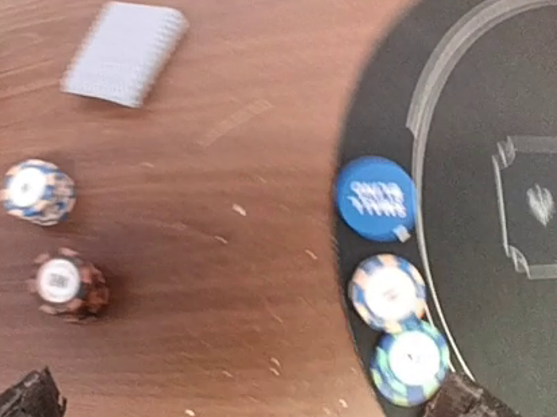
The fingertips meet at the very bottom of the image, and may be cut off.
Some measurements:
The approach depth from the fingertips to the chip located at (386,288) is about 126 mm.
The arm's lateral step to align the jaws with the chip located at (386,288) is 78 mm to the right.
